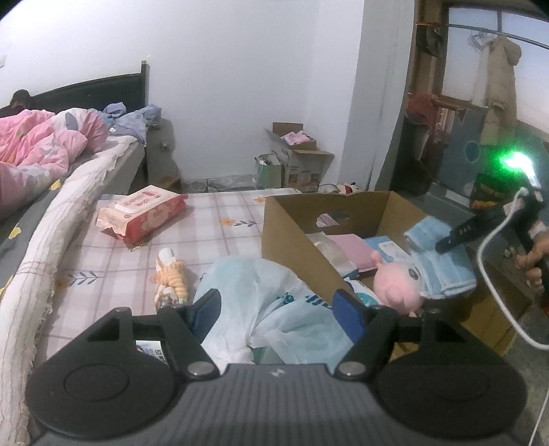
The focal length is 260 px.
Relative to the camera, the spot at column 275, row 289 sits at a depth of 0.25 m.
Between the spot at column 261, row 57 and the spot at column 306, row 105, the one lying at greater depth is the spot at column 306, row 105.
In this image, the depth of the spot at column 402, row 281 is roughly 0.32 m.
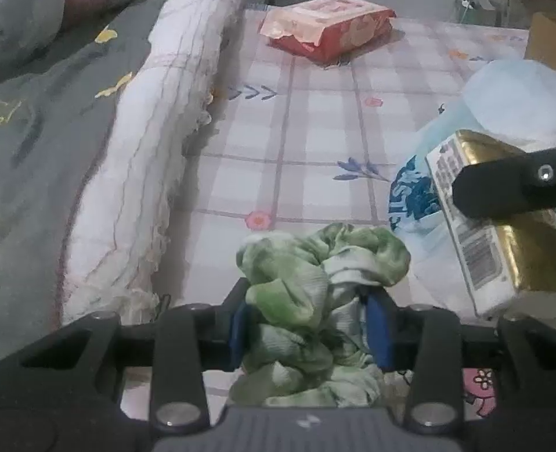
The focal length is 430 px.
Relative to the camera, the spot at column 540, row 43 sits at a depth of 0.38 m.
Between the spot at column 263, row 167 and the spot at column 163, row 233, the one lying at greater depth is the spot at column 263, row 167.
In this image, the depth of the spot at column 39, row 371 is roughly 0.07 m.
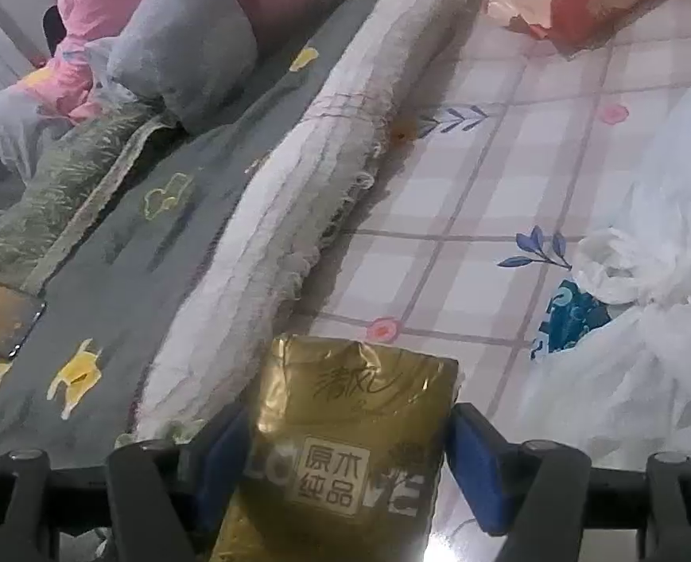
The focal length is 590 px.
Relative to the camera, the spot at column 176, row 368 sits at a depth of 0.35 m.
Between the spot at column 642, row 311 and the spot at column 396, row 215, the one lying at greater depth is the spot at column 396, row 215.
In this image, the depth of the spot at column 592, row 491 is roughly 0.08 m.
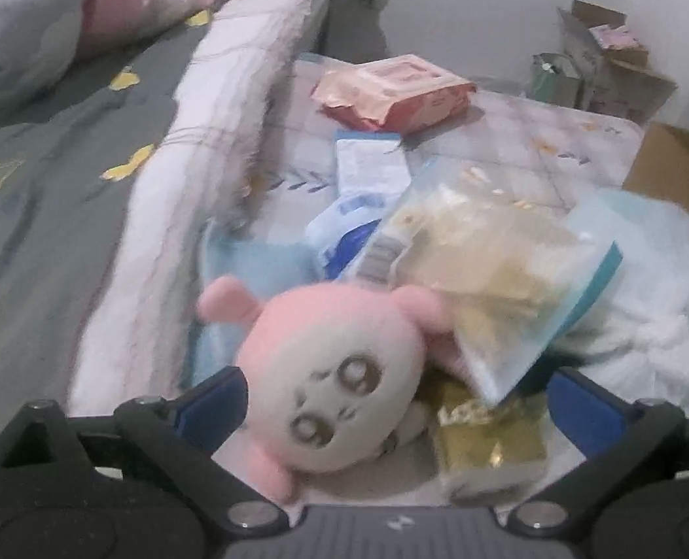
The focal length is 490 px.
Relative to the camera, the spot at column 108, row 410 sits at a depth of 0.20 m.
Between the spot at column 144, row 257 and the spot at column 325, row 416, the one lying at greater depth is the spot at column 144, row 257.
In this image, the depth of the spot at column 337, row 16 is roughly 1.80 m.
